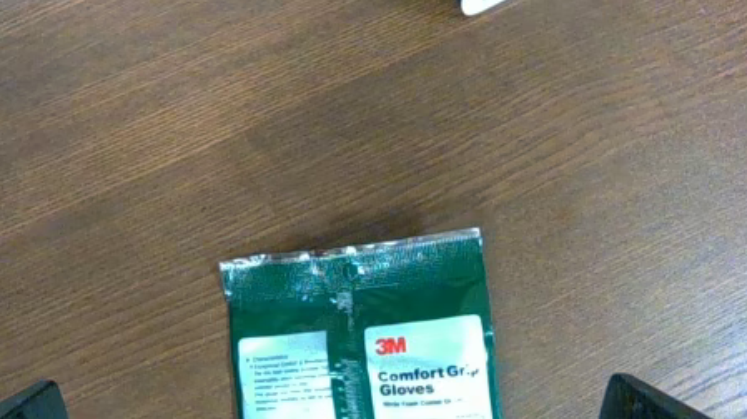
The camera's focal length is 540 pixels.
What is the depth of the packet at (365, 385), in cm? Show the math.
Actual size ≈ 13.5 cm
Edge pixels: (237, 401), (495, 370)
Size in pixels = √((495 − 237)² + (401 − 370)²) = 260 px
Depth = focal length × actual size / size in pixels = 540 × 13.5 / 260 = 28.0 cm
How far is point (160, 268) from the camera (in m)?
0.310
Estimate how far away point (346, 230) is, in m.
0.313
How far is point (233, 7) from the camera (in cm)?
33.2
